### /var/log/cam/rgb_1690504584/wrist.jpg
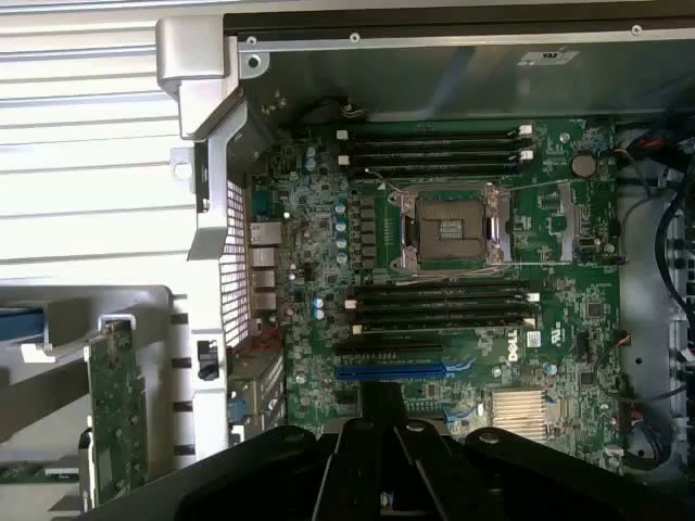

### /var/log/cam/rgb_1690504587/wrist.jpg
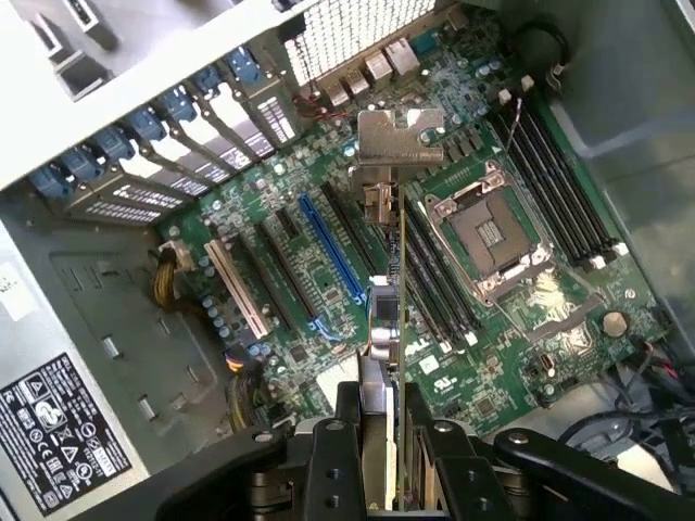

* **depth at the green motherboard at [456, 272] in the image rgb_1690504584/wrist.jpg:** 35 cm
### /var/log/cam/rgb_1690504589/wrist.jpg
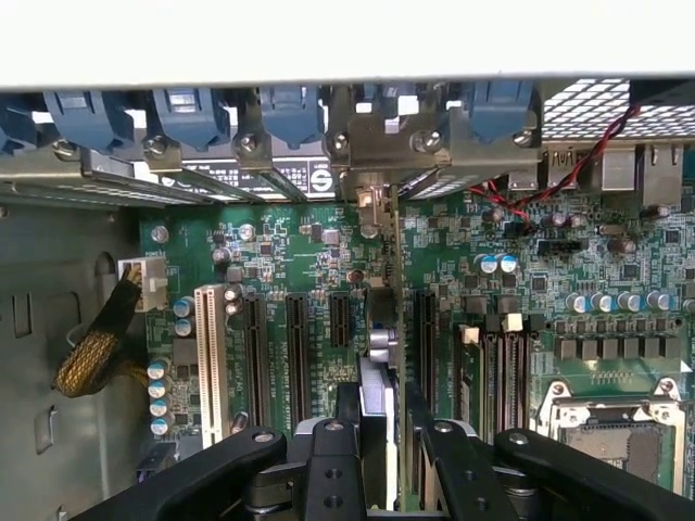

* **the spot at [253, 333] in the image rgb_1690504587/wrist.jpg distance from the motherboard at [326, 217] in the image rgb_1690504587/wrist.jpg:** 11 cm
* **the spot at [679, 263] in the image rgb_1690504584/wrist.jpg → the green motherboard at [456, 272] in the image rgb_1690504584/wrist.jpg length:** 19 cm
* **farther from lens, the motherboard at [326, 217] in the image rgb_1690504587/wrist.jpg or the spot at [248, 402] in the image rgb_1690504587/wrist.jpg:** The motherboard at [326, 217] in the image rgb_1690504587/wrist.jpg
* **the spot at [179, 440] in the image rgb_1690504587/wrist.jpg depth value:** 24 cm
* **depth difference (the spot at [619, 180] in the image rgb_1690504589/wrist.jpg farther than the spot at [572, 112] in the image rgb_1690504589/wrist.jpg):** 5 cm
